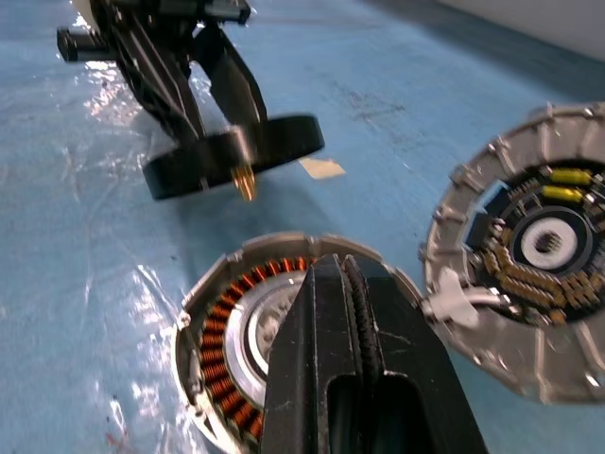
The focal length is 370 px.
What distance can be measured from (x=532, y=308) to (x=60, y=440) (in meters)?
0.173

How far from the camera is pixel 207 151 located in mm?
152

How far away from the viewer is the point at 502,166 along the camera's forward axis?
0.138 m

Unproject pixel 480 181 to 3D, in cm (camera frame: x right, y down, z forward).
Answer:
(7.2, -1.9, 14.5)

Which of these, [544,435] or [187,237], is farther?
[187,237]

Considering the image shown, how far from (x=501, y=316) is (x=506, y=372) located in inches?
0.70

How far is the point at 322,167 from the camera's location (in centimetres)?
26.6

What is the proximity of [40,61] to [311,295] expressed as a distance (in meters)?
0.409

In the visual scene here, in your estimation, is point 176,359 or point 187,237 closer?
point 176,359

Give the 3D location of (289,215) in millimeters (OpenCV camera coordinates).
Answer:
(-5, -9, 229)

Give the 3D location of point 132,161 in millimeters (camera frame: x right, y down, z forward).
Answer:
(-112, -47, 251)

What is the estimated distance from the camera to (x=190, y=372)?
0.134m

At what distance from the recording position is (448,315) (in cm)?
13.5

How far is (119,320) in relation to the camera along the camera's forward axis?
0.172 metres

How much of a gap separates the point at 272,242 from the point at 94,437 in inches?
4.01

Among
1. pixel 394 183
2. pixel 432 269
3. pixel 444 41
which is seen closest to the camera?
pixel 432 269

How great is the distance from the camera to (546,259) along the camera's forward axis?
0.387 feet

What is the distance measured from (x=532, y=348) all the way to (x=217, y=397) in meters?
0.101

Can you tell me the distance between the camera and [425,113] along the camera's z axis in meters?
0.336

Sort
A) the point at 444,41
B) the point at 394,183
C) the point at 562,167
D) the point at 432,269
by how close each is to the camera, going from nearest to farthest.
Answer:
the point at 562,167 < the point at 432,269 < the point at 394,183 < the point at 444,41

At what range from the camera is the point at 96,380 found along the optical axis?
0.502ft

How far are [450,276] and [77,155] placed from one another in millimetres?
247

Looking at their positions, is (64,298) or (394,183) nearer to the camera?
(64,298)
